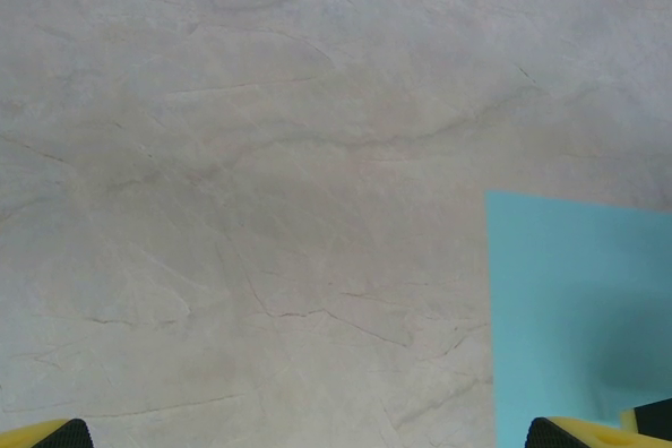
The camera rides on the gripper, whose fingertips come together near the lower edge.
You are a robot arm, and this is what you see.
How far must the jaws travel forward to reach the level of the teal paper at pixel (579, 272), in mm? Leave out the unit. 225
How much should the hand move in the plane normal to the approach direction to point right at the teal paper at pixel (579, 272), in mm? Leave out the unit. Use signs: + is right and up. [204, -70]
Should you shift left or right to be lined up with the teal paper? right
